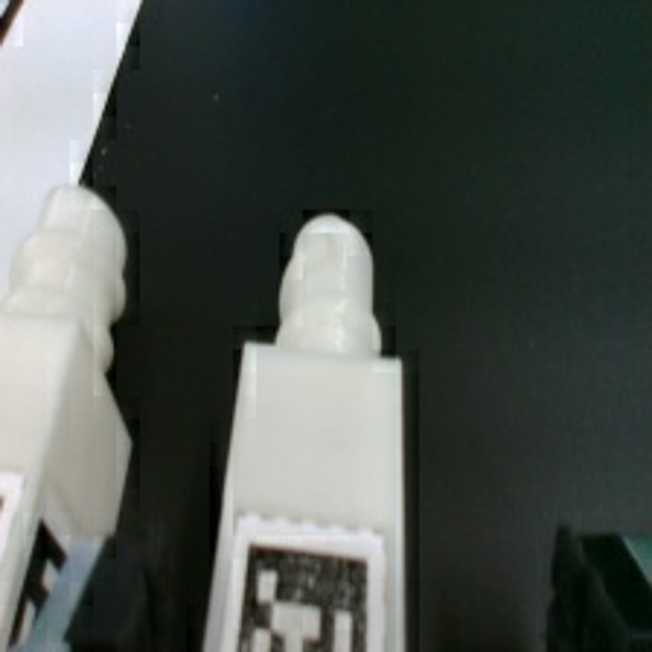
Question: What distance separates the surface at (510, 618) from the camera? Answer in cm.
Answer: I'd estimate 9.9 cm.

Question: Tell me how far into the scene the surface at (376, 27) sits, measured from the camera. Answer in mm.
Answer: I'd estimate 165 mm.

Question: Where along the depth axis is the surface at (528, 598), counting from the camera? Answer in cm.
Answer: The camera is 10.0 cm from the surface at (528, 598).

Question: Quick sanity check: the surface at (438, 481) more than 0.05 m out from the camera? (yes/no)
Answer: yes

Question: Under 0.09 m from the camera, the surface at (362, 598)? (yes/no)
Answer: yes

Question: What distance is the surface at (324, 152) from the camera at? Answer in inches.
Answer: Depth: 5.7 in.

